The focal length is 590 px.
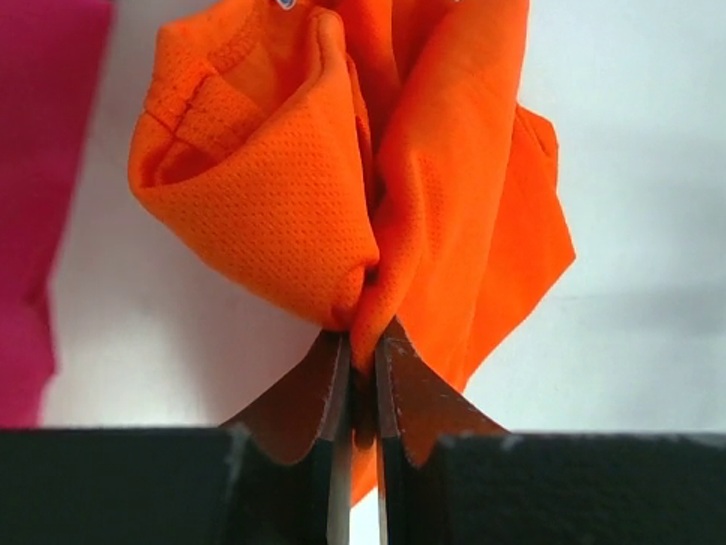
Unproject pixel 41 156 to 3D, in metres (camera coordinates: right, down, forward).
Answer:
(-0.115, -0.041, 0.205)

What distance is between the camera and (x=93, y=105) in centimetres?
21.1

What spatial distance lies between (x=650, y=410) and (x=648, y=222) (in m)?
0.13

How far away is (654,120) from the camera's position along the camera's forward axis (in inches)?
13.45

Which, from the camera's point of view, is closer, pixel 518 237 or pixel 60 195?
pixel 60 195

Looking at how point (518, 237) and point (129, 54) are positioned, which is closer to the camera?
point (129, 54)

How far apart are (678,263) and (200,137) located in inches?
13.49

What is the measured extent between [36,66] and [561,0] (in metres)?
0.24

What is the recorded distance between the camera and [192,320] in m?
0.24

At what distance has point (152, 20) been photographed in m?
0.21

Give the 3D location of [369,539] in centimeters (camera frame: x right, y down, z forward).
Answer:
(0.2, 14.0, 30.5)

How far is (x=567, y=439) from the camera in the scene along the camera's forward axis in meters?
0.03

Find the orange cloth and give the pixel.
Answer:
(338, 143)

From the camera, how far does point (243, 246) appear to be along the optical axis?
119 mm

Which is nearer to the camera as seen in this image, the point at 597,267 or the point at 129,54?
the point at 129,54

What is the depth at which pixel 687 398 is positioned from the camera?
0.41 metres

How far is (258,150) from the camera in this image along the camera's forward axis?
11.6cm

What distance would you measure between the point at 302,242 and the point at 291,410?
0.04 m
